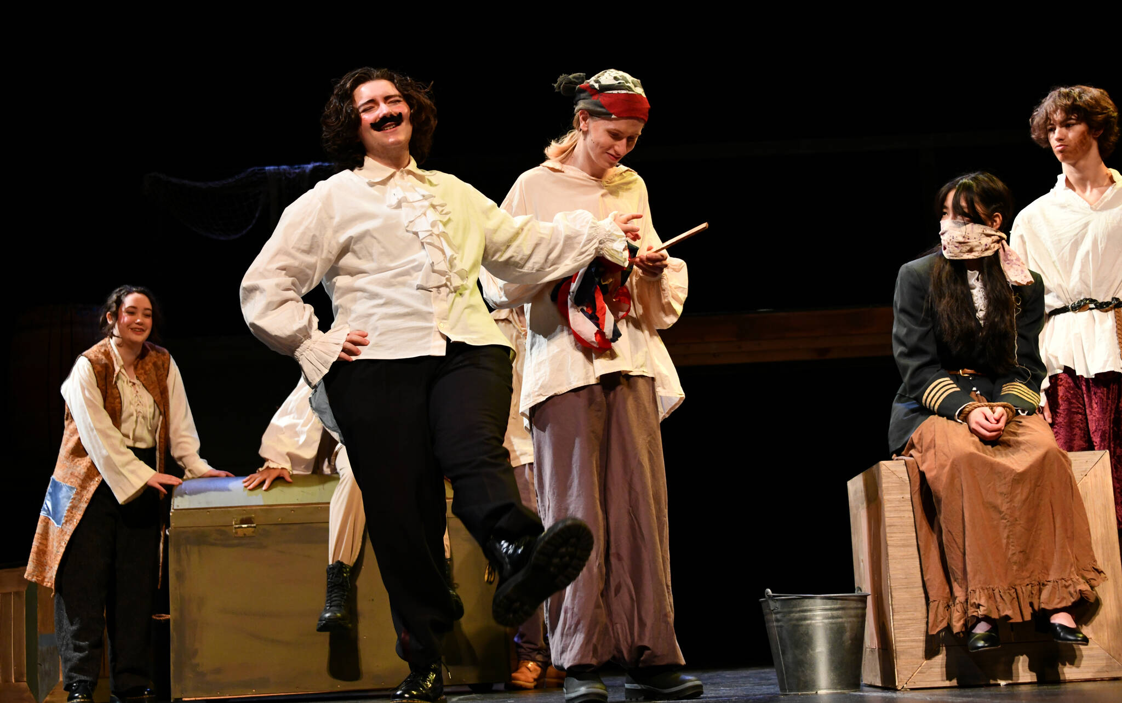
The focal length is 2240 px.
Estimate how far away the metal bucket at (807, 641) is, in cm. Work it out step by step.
Endpoints: (762, 611), (866, 611)
True size: about 26.7 cm
Size in the image = 866 - 762 = 104 px
Depth = focal length * true size / size in the image = 2240 * 26.7 / 104 = 575.1 cm
